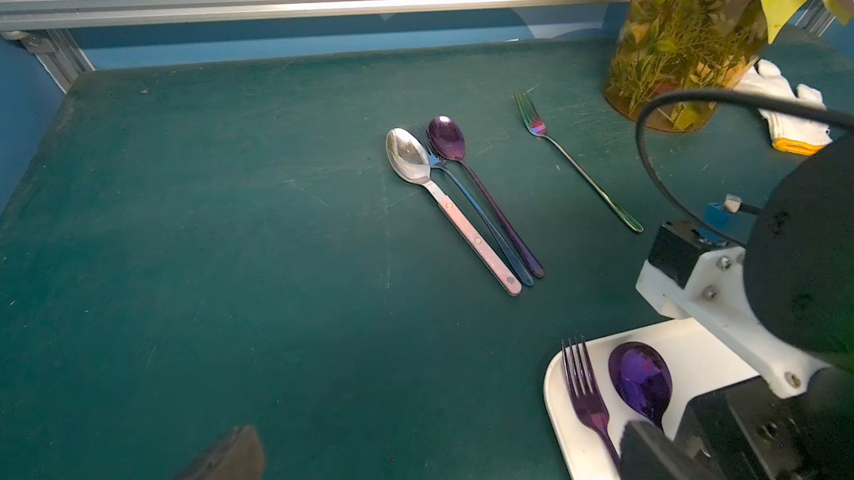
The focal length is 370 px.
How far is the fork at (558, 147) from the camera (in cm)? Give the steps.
Physical size ≈ 20.7 cm
Endpoints: (514, 96), (628, 226)
Apparent size = √((628 − 514)² + (226 − 96)²) = 173 px
Distance from the camera = focal length × physical size ÷ apparent size = 370 × 20.7 ÷ 173 = 44.3 cm
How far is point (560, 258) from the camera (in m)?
0.346
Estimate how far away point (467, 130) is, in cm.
44.3
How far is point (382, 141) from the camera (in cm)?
42.6
